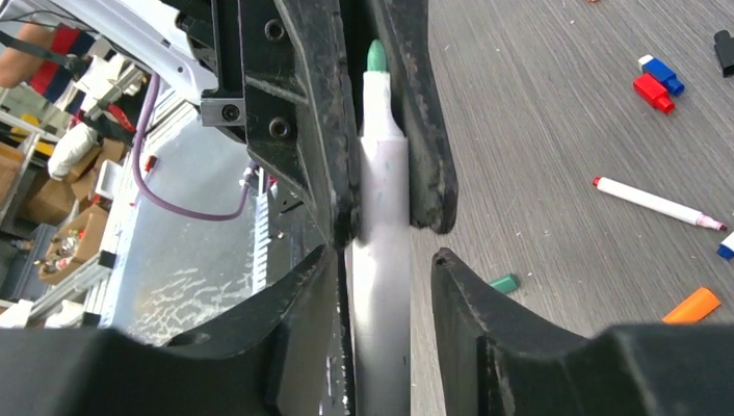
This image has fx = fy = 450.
Is the point at (x=609, y=317) less than 6.1 in out from the lens?
No

Where along the depth axis is the point at (x=530, y=153), counting from the camera, in inches?
About 14.6 in.

Range to the point at (x=97, y=145), in inches?
I'd estimate 130.3 in.

Is the point at (x=131, y=181) further back in the scene than the point at (x=604, y=345)?
Yes

If you measured straight from the point at (x=525, y=328) to the point at (x=621, y=381) with a ruler, what would you get, in inches?
That's roughly 1.9 in.

Which of these is closer to the viewer: the point at (x=525, y=328) or the point at (x=621, y=381)?
The point at (x=621, y=381), I think.

What's the spatial distance between the point at (x=604, y=345) and the point at (x=609, y=317), in inches?
They're about 11.4 in apart.

